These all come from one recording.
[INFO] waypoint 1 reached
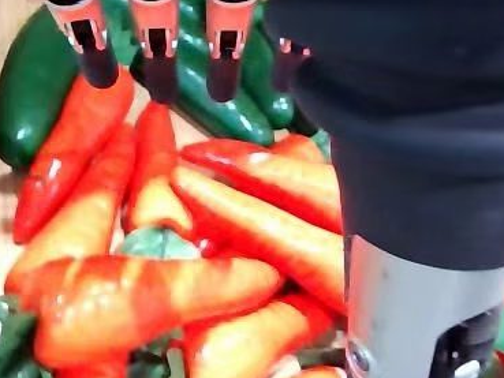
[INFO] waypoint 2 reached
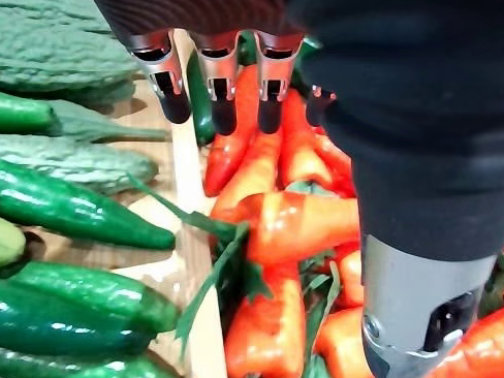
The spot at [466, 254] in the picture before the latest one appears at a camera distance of 0.067 m.
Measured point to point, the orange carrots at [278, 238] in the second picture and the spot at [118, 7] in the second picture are 0.122 m apart.
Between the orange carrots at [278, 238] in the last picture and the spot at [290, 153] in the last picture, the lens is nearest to the orange carrots at [278, 238] in the last picture.
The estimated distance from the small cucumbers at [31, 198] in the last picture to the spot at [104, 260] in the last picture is 0.061 m.
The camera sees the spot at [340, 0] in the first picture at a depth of 0.056 m.
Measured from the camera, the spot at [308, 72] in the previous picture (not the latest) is 0.067 m away.
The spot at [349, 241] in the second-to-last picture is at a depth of 0.079 m.
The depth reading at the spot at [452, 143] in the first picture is 0.058 m.
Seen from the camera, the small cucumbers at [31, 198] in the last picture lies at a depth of 0.186 m.
